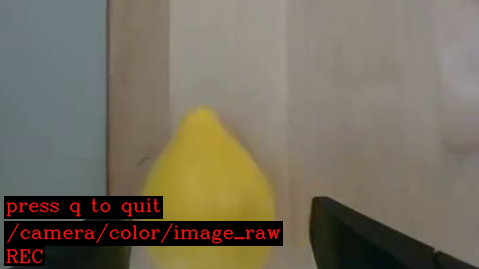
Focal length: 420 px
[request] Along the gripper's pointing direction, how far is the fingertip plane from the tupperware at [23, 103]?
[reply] 0.024 m
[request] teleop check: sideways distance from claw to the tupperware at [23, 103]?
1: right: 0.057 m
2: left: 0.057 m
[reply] 2
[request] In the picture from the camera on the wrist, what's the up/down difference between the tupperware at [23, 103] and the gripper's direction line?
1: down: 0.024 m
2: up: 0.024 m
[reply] 2
